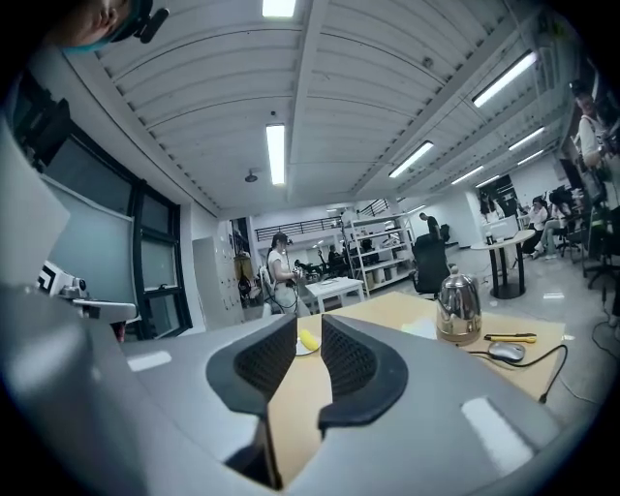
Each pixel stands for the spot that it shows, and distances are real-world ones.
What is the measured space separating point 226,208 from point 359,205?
4.429 meters

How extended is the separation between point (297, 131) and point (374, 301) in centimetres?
194.4

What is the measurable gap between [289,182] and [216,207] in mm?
1935

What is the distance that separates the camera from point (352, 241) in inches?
138.57

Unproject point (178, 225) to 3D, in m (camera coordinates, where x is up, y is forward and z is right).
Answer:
(0.215, 2.038, -2.273)

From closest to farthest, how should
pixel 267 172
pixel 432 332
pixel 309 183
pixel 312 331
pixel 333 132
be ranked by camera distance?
pixel 432 332, pixel 312 331, pixel 333 132, pixel 267 172, pixel 309 183

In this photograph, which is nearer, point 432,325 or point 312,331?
point 432,325

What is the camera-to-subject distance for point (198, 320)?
5.995 feet

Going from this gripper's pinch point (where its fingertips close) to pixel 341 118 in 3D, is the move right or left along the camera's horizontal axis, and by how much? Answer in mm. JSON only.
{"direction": "right", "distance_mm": 447}

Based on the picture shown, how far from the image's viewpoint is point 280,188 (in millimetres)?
3150

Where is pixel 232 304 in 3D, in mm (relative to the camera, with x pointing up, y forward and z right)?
(-1215, 2325, -1377)

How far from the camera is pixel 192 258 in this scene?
200.0 centimetres

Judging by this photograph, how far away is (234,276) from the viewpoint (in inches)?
109.09

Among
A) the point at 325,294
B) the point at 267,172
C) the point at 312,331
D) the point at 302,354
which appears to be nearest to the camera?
the point at 302,354

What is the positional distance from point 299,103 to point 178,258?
2.776 m

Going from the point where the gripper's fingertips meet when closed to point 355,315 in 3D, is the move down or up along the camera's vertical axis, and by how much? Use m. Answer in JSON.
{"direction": "down", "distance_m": 0.394}

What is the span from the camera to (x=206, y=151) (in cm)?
161.8

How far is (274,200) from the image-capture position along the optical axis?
363.3 cm

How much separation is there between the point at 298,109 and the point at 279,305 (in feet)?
7.235

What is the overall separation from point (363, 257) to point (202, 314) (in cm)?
385.3

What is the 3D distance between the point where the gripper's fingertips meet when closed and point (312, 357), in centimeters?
51.5

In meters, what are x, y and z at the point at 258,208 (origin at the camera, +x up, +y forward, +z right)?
(0.737, 3.565, -1.298)

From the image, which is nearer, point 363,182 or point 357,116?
point 357,116

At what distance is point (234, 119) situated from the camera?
1.316m

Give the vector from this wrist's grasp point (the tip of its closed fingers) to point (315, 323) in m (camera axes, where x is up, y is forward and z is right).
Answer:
(-0.442, 0.665, 0.043)

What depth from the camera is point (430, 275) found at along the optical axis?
1671mm

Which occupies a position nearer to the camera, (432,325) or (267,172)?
(432,325)
